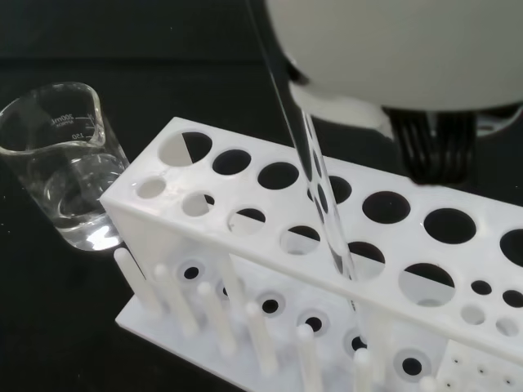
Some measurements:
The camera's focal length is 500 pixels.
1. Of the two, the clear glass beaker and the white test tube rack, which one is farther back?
The clear glass beaker, by depth.
